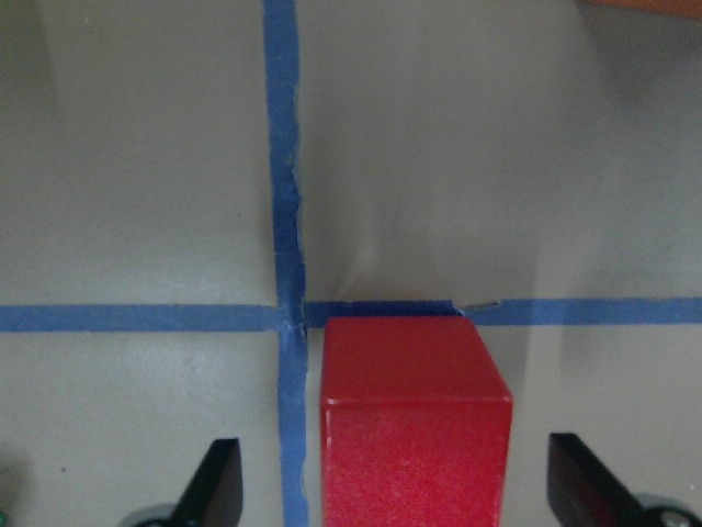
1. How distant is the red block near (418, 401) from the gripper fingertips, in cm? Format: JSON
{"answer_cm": 3.9}
